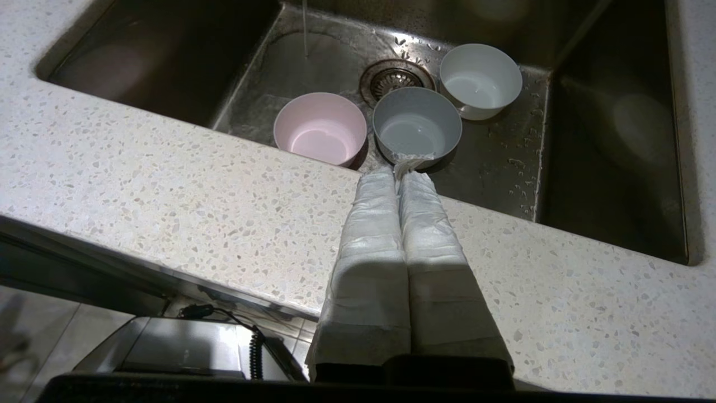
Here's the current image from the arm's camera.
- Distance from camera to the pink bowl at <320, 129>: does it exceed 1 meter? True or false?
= False.
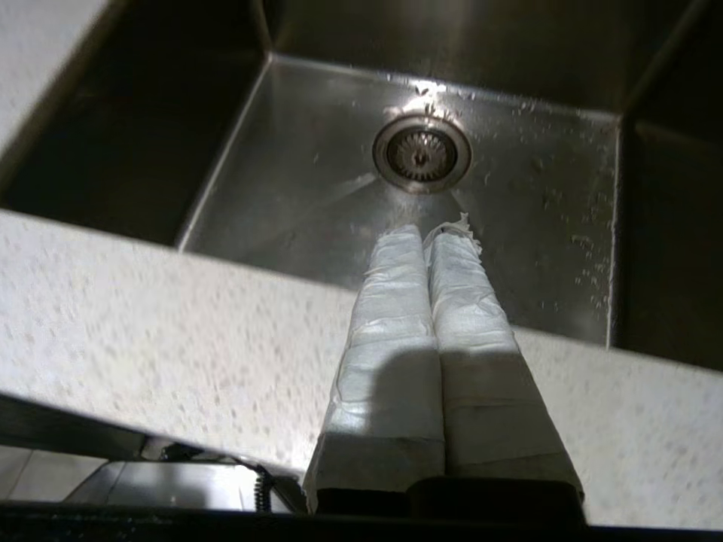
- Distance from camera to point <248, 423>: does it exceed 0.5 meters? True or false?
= False.
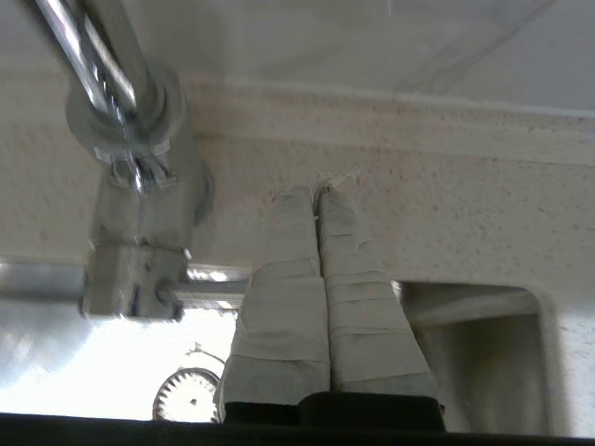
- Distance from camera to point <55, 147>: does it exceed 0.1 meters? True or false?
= True.
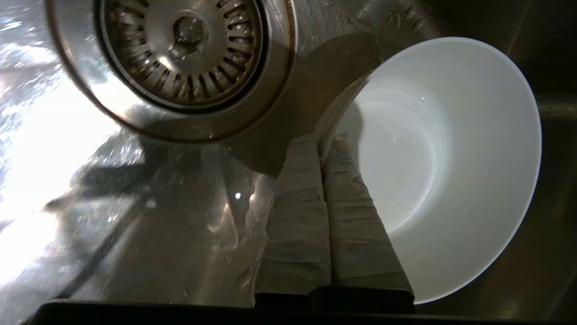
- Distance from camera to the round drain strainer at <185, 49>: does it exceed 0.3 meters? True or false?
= False.
